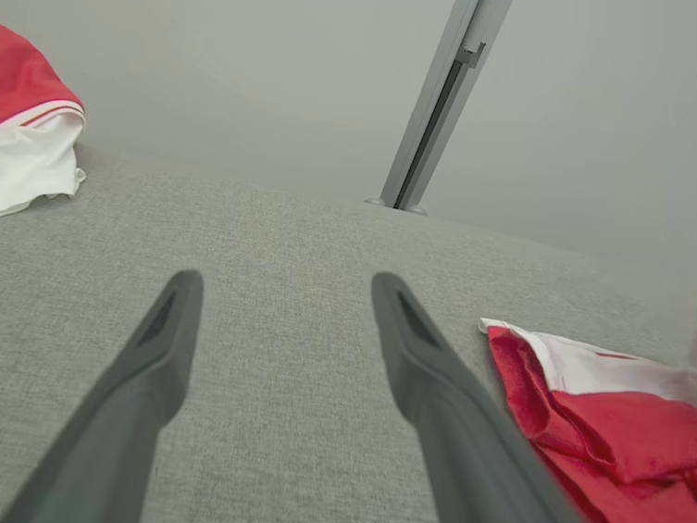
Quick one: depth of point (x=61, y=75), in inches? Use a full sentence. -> Point (x=61, y=75) lies at roughly 23.4 inches from the camera.
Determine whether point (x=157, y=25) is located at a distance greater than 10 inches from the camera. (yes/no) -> Yes.
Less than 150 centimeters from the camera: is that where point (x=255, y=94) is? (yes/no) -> Yes.
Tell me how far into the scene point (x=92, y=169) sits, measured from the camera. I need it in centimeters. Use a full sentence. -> The range from the camera to point (x=92, y=169) is 34.4 centimeters.
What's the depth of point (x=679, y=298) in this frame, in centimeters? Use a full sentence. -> Looking through the camera, point (x=679, y=298) is about 45.5 centimeters away.
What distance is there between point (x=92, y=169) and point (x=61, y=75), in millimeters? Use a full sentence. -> In the real scene, point (x=92, y=169) and point (x=61, y=75) are separated by 372 millimeters, point to point.
